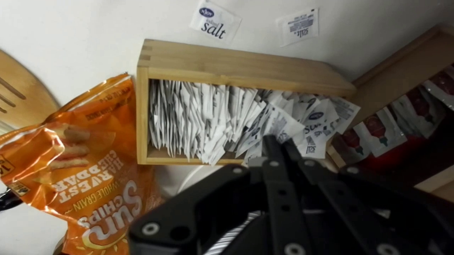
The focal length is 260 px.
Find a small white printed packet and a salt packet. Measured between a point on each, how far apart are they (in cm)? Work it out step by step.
Small white printed packet: at (297, 25), depth ~ 23.7 cm
Salt packet: at (215, 21), depth ~ 22.2 cm
Gap in the image plane ~ 7.4 cm
Depth gap = 23.7 - 22.2 = 1.5 cm
Straight-line distance = sqrt(gap in the image plane**2 + depth gap**2) = sqrt(7.4**2 + 1.5**2) = 7.6 cm
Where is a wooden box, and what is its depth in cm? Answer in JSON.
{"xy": [174, 61], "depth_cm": 19.1}
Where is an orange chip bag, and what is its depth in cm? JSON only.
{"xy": [71, 171], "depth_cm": 20.3}
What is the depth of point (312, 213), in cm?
9.7
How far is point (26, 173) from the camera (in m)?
0.191
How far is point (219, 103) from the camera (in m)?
0.188
